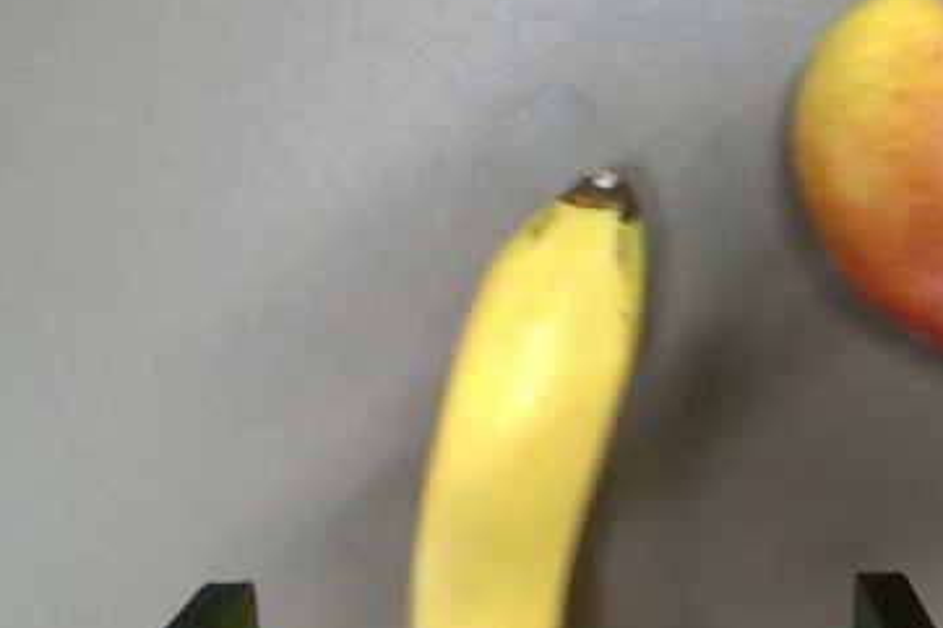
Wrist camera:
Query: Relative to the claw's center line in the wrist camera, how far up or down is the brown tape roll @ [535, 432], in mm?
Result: Not found
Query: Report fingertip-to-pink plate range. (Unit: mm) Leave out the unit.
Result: No pink plate in this image
Query: Find a banana and give the pixel.
Result: [530, 480]
